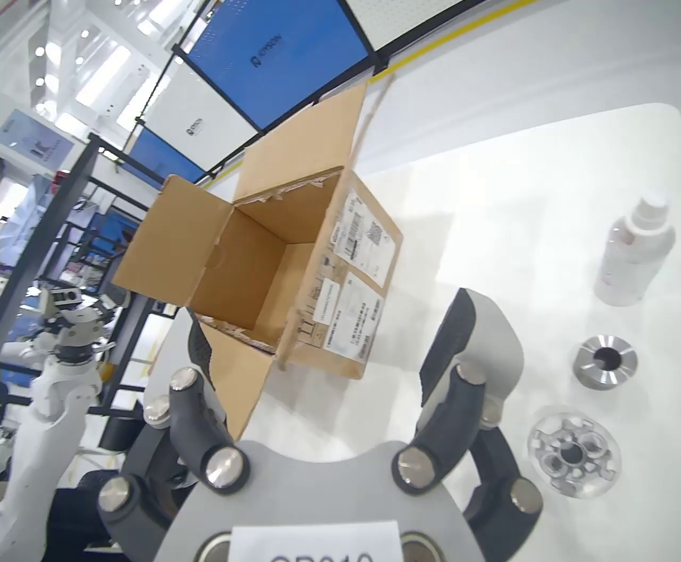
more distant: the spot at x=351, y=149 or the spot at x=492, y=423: the spot at x=351, y=149
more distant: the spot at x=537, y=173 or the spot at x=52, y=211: the spot at x=52, y=211
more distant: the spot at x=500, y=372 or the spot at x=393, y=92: the spot at x=393, y=92
